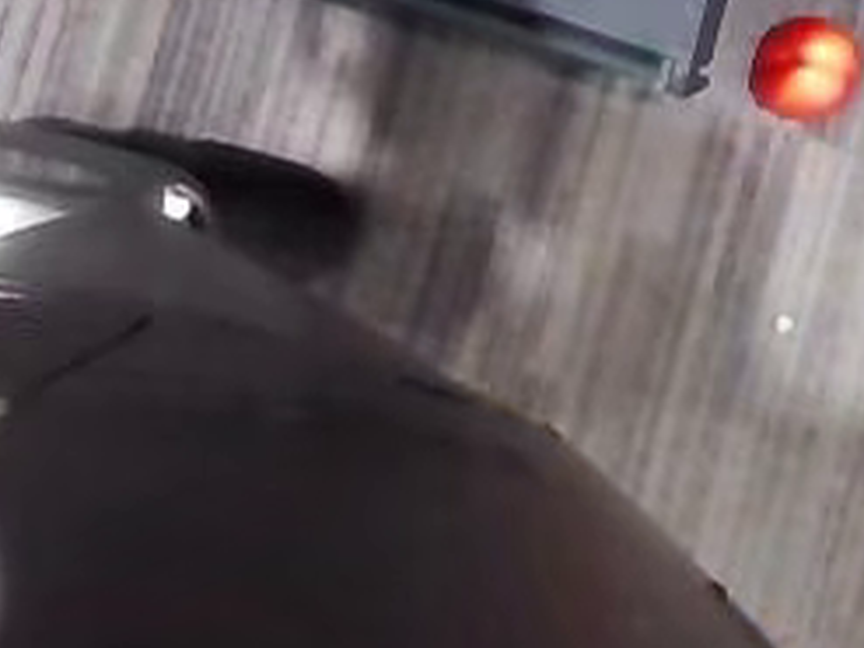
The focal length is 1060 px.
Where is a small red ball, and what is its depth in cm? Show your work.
Pixel: (806, 75)
Edges: (753, 70), (862, 70)
Size in pixels = 862 − 753 = 109 px
Real size ≈ 5.4 cm
Depth = focal length × real size / size in pixels = 1060 × 5.4 / 109 = 52.5 cm
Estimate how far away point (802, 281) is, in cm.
57.9
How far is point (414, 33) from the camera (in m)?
0.539
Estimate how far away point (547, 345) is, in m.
0.557
